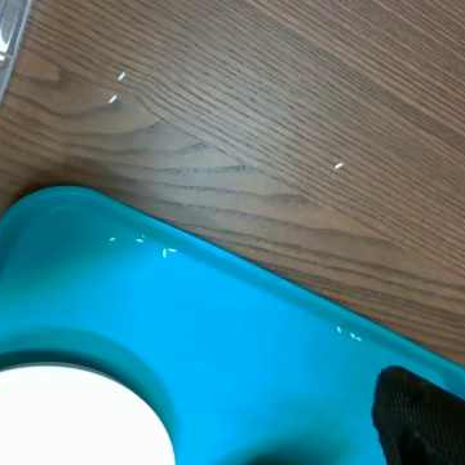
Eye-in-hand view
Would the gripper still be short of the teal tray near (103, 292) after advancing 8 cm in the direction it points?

yes

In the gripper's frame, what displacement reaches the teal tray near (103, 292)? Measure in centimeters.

left: 4.9 cm, down: 9.0 cm and forward: 16.9 cm

